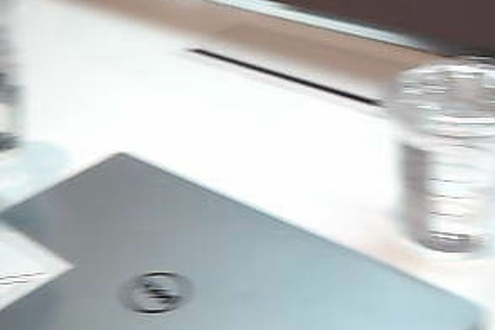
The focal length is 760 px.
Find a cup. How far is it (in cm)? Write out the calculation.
Position in the image: (462, 110)
Opposite edges: (414, 239), (477, 58)
Span in the image = sqrt((477 - 414)^2 + (239 - 58)^2) = 192 px
True span: about 12.4 cm
Depth = focal length * true span / span in the image = 760 * 12.4 / 192 = 49.1 cm
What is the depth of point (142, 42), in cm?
89.8
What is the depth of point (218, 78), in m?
0.80
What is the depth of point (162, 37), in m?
0.91
